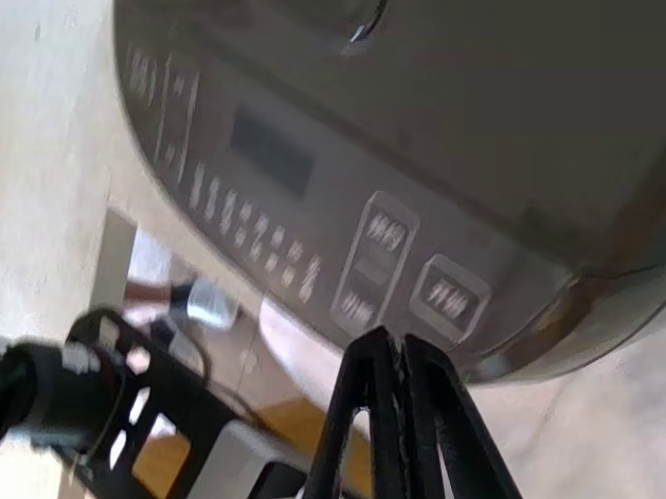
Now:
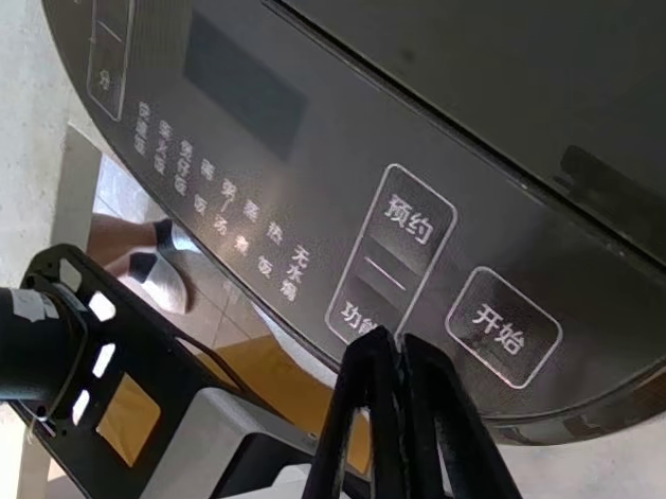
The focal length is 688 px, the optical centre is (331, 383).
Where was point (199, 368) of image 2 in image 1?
[225, 404]
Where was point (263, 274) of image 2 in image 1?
[286, 284]
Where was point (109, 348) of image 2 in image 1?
[145, 392]
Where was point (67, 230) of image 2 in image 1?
[104, 296]
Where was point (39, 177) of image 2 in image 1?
[81, 250]
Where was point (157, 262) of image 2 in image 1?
[172, 331]
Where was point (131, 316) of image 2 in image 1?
[164, 364]
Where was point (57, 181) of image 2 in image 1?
[97, 254]
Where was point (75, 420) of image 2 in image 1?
[112, 462]
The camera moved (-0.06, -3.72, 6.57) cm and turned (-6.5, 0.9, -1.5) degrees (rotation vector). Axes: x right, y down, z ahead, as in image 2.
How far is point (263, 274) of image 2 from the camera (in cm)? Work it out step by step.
In image 1: (286, 284)
Lens distortion: small
Corrected for the turn = (286, 284) rotated by (6.5, -0.9, 1.5) degrees = (278, 201)
Parallax in y = 201 - 274 = -73 px
Pixels from centre = 201 - 383 = -182 px
Depth = (focal length * move down - pixels from centre * move ahead) / parallax = (688 * (-3.72) - (-182) * 6.57) / (-73) = (-2559.36 - (-1195.74)) / (-73) = -1363.62 / (-73) = 18.7 cm
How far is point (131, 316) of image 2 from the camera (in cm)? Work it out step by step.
In image 1: (164, 364)
Lens distortion: small
Corrected for the turn = (164, 364) rotated by (6.5, -0.9, 1.5) degrees = (152, 280)
Parallax in y = 280 - 316 = -36 px
Pixels from centre = 280 - 383 = -103 px
Depth = (focal length * move down - pixels from centre * move ahead) / parallax = (688 * (-3.72) - (-103) * 6.57) / (-36) = (-2559.36 - (-676.71)) / (-36) = -1882.65 / (-36) = 52.3 cm
